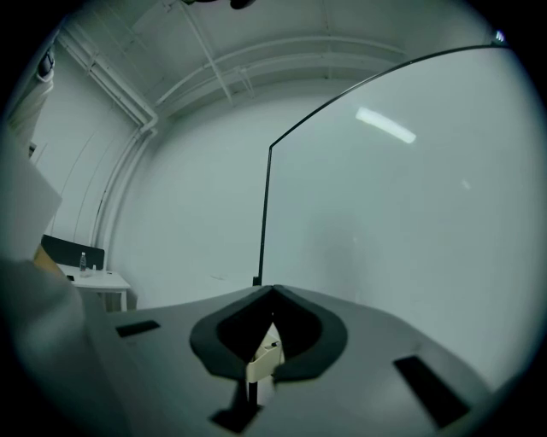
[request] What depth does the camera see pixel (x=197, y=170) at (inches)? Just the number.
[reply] 42.6
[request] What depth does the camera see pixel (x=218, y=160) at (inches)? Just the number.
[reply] 41.3
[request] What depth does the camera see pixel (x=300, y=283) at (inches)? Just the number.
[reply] 11.1
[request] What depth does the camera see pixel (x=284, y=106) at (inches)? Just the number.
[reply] 44.7
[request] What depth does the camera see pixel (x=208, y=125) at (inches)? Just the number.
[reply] 51.6
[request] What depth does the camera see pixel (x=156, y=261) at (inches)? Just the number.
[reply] 35.4
